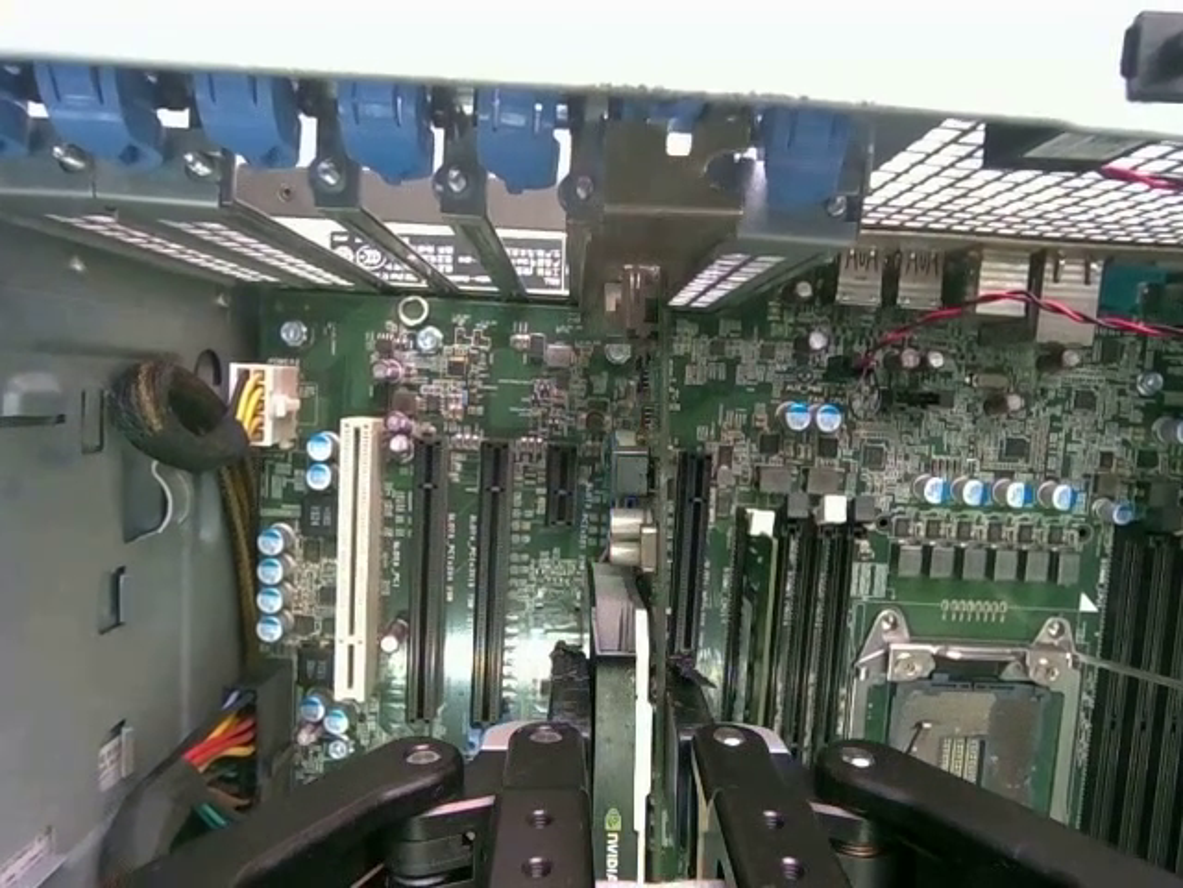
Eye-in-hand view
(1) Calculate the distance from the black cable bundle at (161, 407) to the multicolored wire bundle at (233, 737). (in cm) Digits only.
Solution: 9.9
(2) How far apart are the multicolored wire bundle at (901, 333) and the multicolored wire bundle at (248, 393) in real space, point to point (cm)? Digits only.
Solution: 17.8
